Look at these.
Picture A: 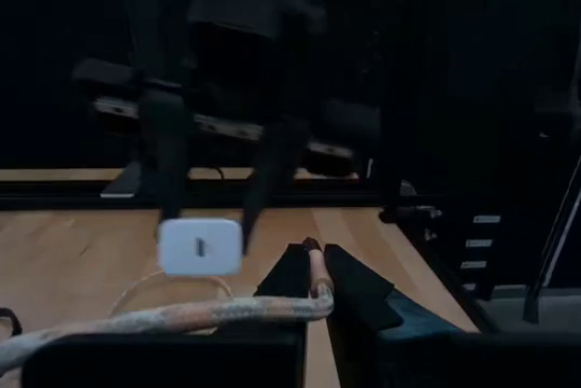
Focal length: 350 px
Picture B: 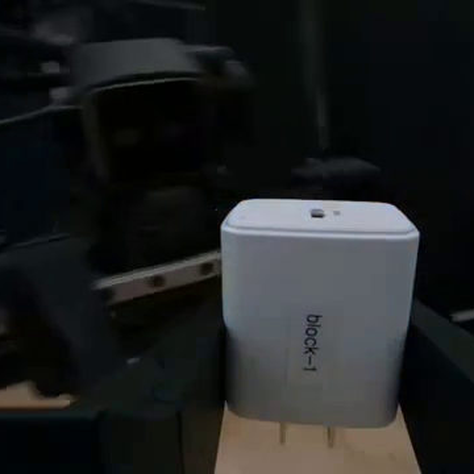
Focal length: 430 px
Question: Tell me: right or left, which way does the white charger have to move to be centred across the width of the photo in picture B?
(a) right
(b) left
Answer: b

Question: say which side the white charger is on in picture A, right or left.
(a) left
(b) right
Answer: a

